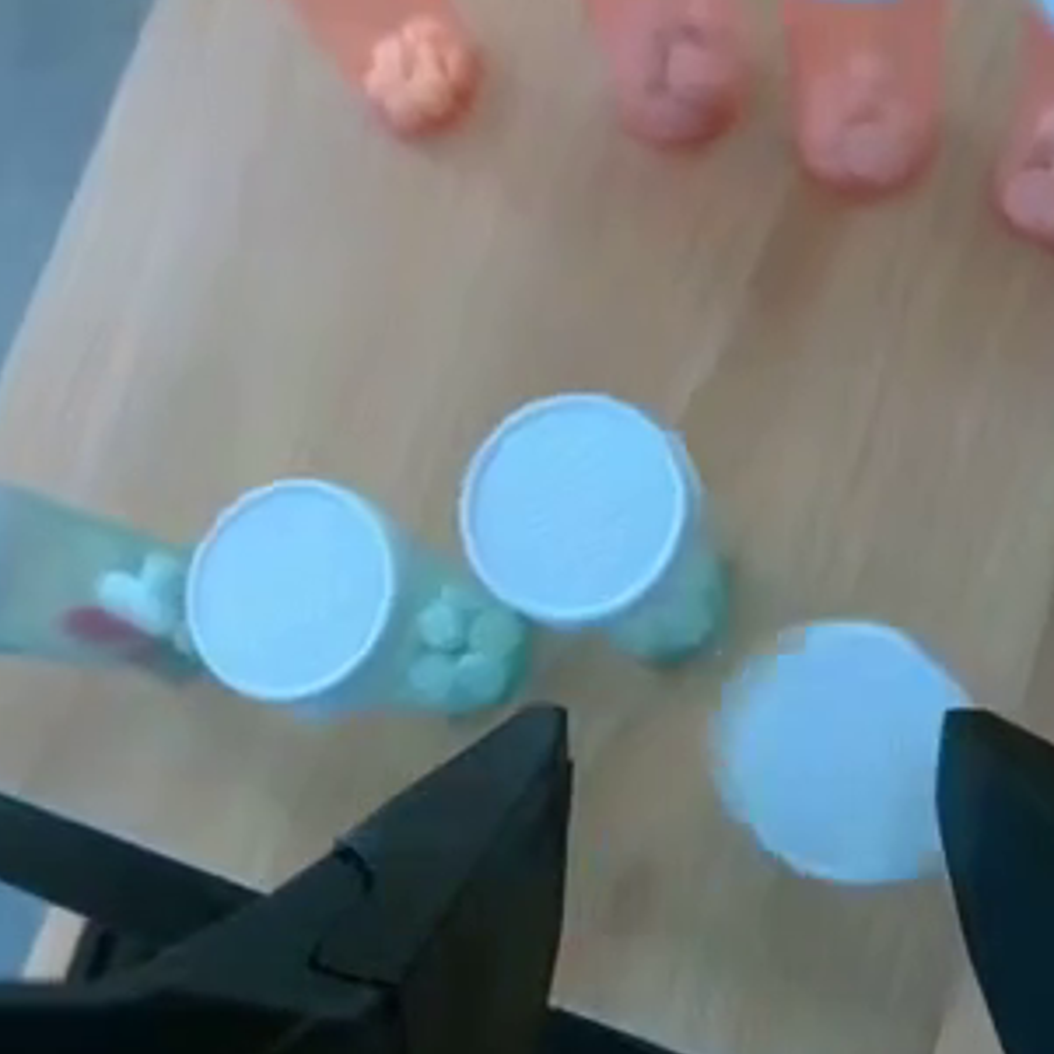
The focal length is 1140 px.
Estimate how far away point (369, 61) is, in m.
0.202
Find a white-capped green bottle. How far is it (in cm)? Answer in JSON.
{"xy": [835, 751], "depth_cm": 11.9}
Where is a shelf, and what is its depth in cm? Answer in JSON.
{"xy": [926, 435], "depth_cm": 18.5}
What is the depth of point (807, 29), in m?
0.154
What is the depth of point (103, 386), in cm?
21.4
